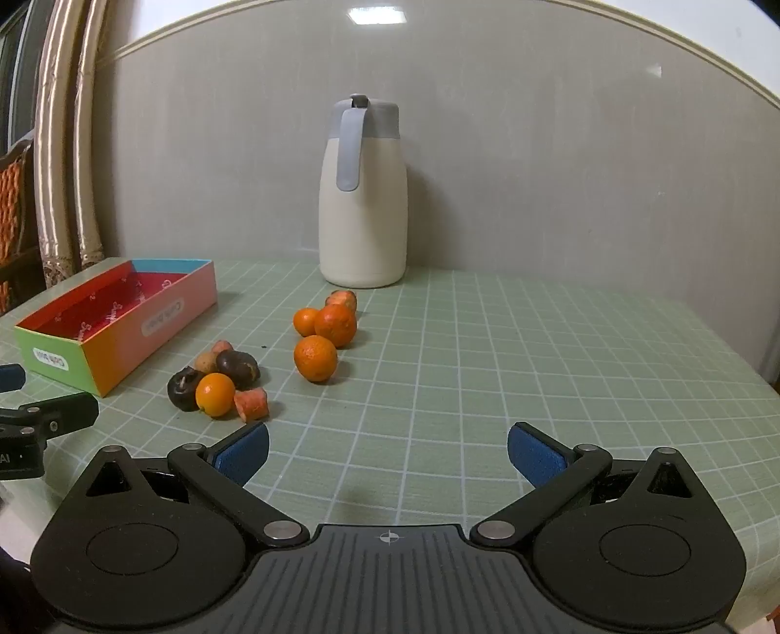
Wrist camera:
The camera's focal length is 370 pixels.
**Question:** If one were laid flat on top of the other, which could completely hide the other from above, the white jug or the small orange fruit seen at (315, 355)?
**Answer:** the white jug

**Question:** For the sentence 'the white jug is ___ than the small orange fruit seen at (315, 355)', which word would give a wrong statement, smaller or bigger?
**Answer:** smaller

**Question:** If you set aside whichever of the white jug and the small orange fruit seen at (315, 355) is farther from the camera, is the small orange fruit seen at (315, 355) what remains?
**Answer:** yes

